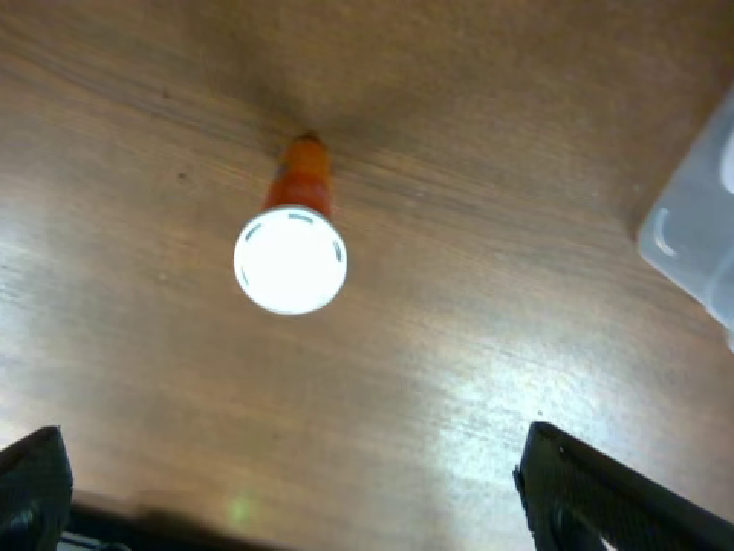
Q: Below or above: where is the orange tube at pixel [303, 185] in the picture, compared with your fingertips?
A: Above
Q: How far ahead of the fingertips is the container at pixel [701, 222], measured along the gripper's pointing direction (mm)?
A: 178 millimeters
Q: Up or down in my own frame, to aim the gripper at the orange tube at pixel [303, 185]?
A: Up
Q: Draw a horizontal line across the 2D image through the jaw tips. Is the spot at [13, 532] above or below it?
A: Below
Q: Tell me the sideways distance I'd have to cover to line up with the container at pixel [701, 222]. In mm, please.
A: Right: 215 millimeters
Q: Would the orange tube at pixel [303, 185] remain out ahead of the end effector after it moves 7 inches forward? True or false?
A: False
